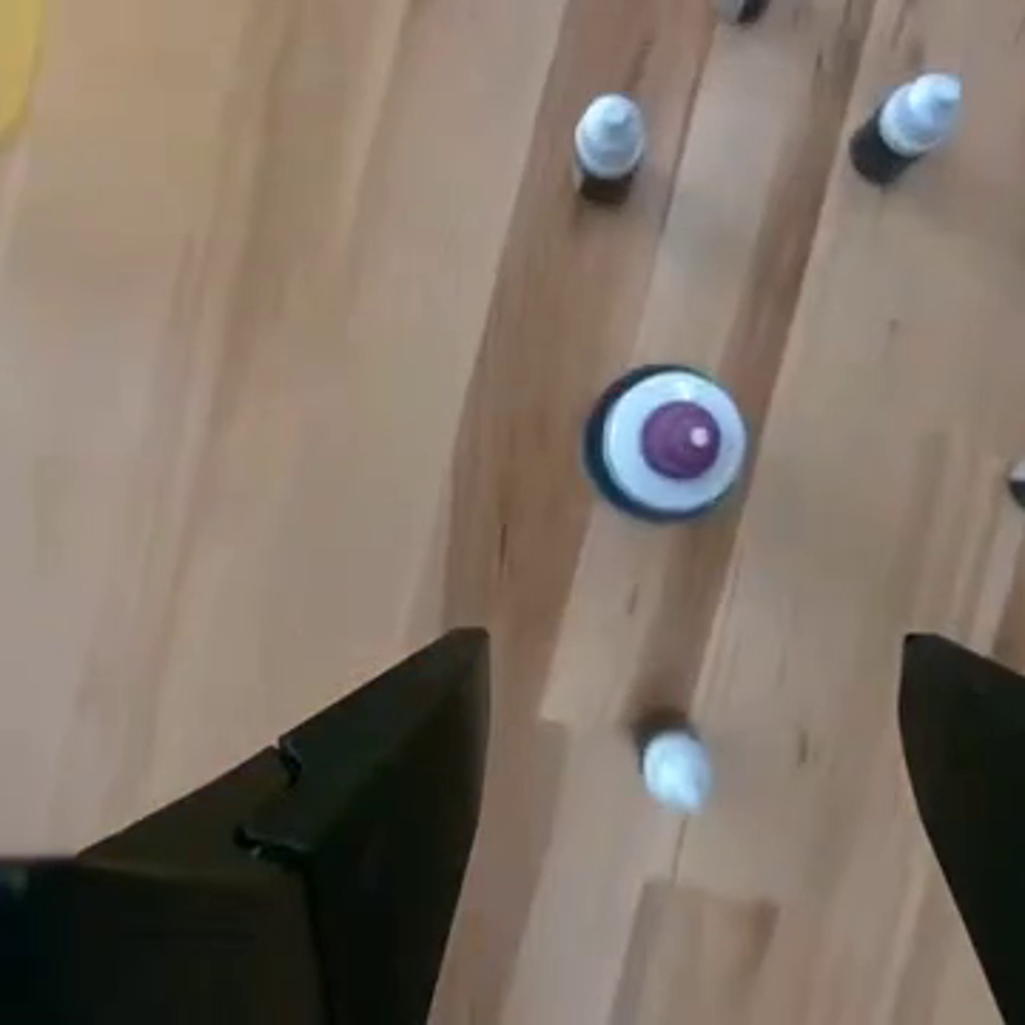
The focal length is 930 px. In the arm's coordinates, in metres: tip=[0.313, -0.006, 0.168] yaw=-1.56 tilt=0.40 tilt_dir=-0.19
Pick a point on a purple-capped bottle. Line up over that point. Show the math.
Purple-capped bottle: at (664, 445)
Where the gripper would land: (619, 609)
Gap right in the image ≈ 0.001 m
Gap up in the image ≈ 0.036 m
Image right, in the arm's axes = (cos(yaw), sin(yaw)) = (cos(-1.56), sin(-1.56)) = (0.011, -1.000)
Image up, in the arm's axes = (-sin(yaw), cos(yaw)) = (1.000, 0.011)
Move = gap right × image right + gap up × image up = 0.001 × (0.011, -1.000) + 0.036 × (1.000, 0.011) = (0.036, -0.001) m
Target = tip + move = (0.313, -0.006) + (0.036, -0.001) = (0.349, -0.007) m
Length of the move = √(0.036² + (-0.001)²) = 0.036 m
Lined up before moving (within 0.02 m)? 0.036 ≥ 0.02, so no
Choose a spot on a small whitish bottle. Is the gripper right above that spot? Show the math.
Small whitish bottle: at (679, 764)
Where the gripper would land: (619, 609)
Gap right in the image ≈ 0.013 m
Gap up in the image ≈ -0.038 m
Image right, in the arm's axes = (cos(yaw), sin(yaw)) = (cos(-1.56), sin(-1.56)) = (0.011, -1.000)
Image up, in the arm's axes = (-sin(yaw), cos(yaw)) = (1.000, 0.011)
Move = gap right × image right + gap up × image up = 0.013 × (0.011, -1.000) + (-0.038) × (1.000, 0.011) = (-0.038, -0.013) m
Target = tip + move = (0.313, -0.006) + (-0.038, -0.013) = (0.275, -0.019) m
Length of the move = √((-0.038)² + (-0.013)²) = 0.040 m
Lined up (within 0.02 m)? 0.040 ≥ 0.02, so no
